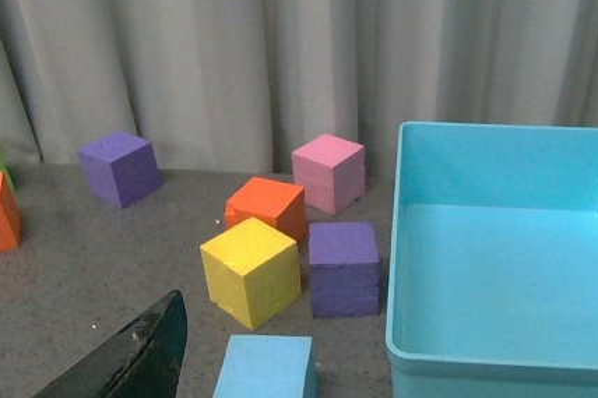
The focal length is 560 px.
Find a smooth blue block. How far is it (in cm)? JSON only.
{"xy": [266, 391], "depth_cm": 35.6}
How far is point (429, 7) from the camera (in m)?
0.614
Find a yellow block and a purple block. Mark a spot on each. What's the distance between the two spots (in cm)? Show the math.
Yellow block: pixel (250, 264), depth ≈ 45.3 cm
Purple block: pixel (120, 168), depth ≈ 62.7 cm
Offset in the image plane ≈ 19.9 cm
Depth offset = 62.7 − 45.3 = 17.4 cm
Distance = √(offset in the image plane² + depth offset²) = √(19.9² + 17.4²) = 26.4 cm
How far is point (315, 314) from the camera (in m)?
0.484
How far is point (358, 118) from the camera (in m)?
0.706
